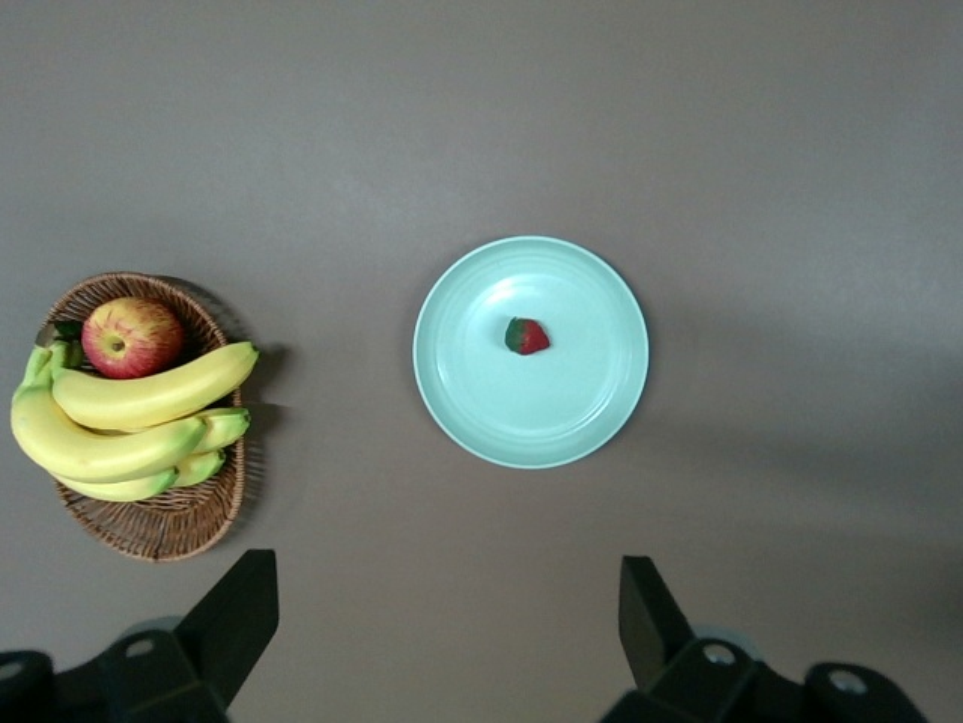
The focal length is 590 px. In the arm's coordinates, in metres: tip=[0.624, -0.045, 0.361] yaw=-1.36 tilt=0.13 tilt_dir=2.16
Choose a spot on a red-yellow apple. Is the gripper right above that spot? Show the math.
Red-yellow apple: at (133, 335)
Where the gripper would land: (522, 383)
Gap right in the image ≈ -0.321 m
Gap up in the image ≈ 0.053 m
Image right, in the arm's axes = (cos(yaw), sin(yaw)) = (cos(-1.36), sin(-1.36)) = (0.209, -0.978)
Image up, in the arm's axes = (-sin(yaw), cos(yaw)) = (0.978, 0.209)
Move = gap right × image right + gap up × image up = -0.321 × (0.209, -0.978) + 0.053 × (0.978, 0.209) = (-0.015, 0.325) m
New position = tip + move = (0.624, -0.045) + (-0.015, 0.325) = (0.609, 0.280) m
Length of the move = √((-0.015)² + 0.325²) = 0.325 m
Lined up (within 0.02 m)? 0.325 ≥ 0.02, so no
